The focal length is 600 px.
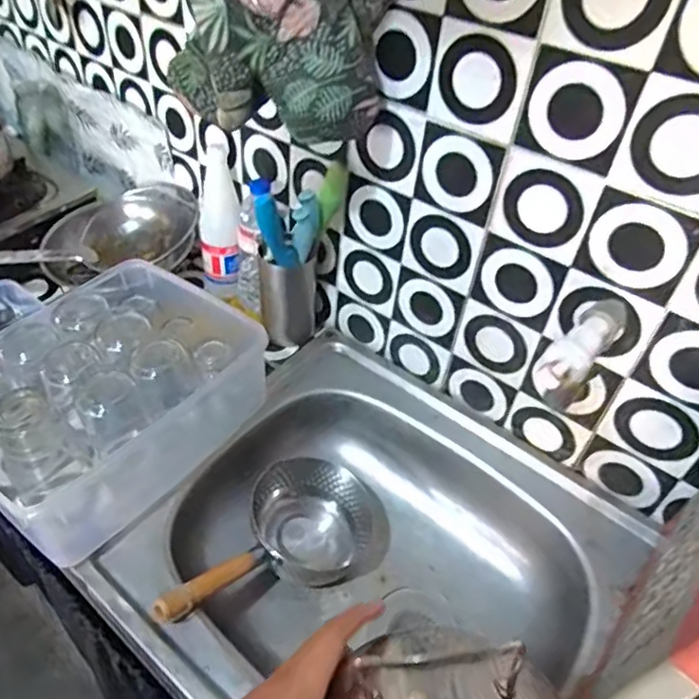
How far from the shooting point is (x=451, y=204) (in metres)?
0.712

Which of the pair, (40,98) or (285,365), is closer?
(285,365)

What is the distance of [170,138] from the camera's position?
99.6 cm

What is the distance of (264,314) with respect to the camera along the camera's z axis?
0.936 meters

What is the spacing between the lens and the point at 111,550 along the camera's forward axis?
0.690m

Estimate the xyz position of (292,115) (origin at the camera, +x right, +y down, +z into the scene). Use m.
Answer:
(-0.062, -0.250, 0.638)

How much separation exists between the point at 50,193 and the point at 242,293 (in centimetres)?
37.7

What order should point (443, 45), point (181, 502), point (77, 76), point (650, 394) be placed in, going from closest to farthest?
point (443, 45) → point (650, 394) → point (181, 502) → point (77, 76)

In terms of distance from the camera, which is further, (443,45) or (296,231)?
(296,231)

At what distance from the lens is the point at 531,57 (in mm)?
569

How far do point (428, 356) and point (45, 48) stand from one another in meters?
0.964

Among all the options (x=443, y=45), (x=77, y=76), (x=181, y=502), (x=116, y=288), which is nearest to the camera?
(x=443, y=45)

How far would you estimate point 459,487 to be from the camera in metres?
0.870

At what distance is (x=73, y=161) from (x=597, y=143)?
3.526 ft

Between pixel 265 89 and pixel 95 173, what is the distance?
0.764 meters

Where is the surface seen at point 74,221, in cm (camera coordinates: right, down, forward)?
(-48.8, -22.7, 103.1)

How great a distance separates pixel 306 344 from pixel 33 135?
801mm

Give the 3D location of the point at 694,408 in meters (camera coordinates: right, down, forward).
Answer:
(0.360, 0.061, 0.664)

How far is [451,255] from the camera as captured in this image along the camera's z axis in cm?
76.1

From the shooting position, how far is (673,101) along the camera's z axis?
0.522m

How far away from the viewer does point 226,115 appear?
614mm

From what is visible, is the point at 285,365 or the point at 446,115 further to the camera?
the point at 285,365

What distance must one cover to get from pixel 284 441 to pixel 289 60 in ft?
1.696
